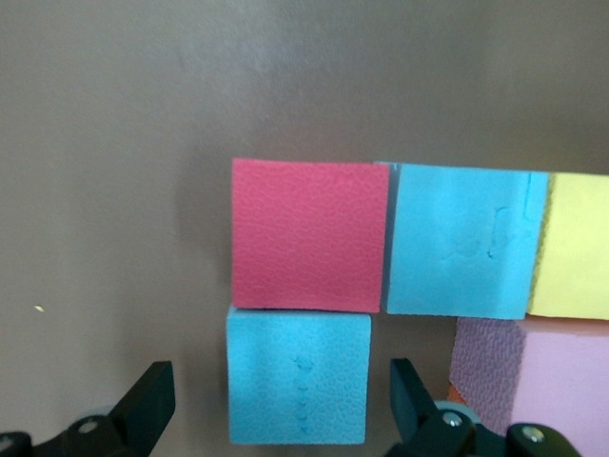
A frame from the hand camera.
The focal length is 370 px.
Lining up with the red block at (310, 237) — what's the left/right and up/down move for the gripper?
a: right 1.2 cm, then down 5.9 cm
b: right 1.2 cm, then up 5.9 cm
b: right 1.2 cm, then up 5.9 cm
How far from the tips of my gripper is the light blue block at (298, 376)?
a: 1.4 cm
b: 2.5 cm
c: 4.5 cm
a: 1.4 cm
